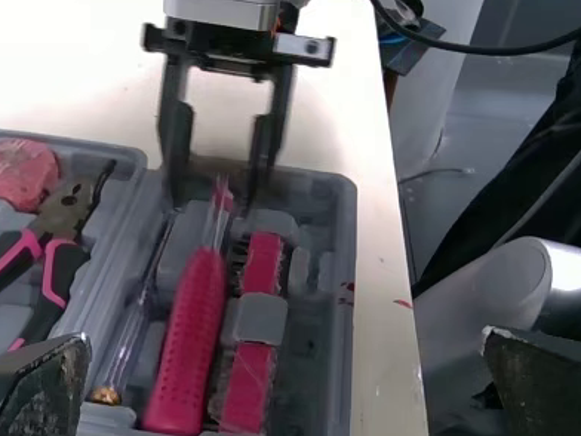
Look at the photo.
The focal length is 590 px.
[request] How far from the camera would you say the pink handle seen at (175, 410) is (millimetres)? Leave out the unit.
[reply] 223
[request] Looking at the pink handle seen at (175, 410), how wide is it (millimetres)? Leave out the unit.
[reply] 21
